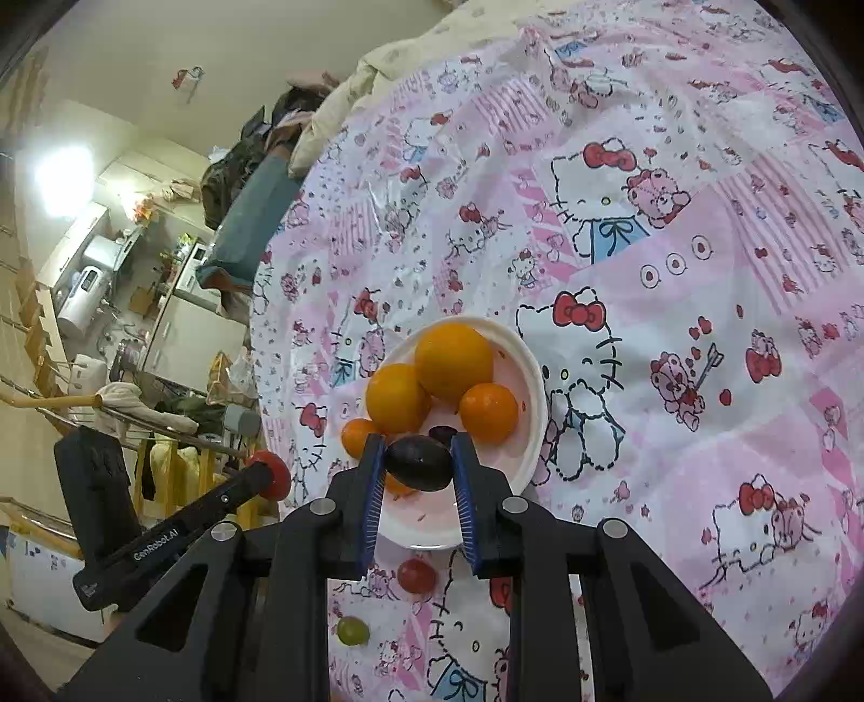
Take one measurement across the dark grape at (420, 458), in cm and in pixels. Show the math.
Physical size ≈ 2.0 cm
Opposite edges: (414, 489), (425, 435)
Apparent size = √((425 - 414)² + (489 - 435)²) = 55 px
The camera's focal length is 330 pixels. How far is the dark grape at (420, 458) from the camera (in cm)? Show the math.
Depth = focal length · physical size / apparent size = 330 · 2.0 / 55 = 12.0 cm
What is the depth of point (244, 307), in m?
0.846
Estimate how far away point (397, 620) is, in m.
0.232
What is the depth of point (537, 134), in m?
0.297
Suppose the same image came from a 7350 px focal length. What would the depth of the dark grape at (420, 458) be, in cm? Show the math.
Depth = focal length · physical size / apparent size = 7350 · 2.0 / 55 = 267.3 cm
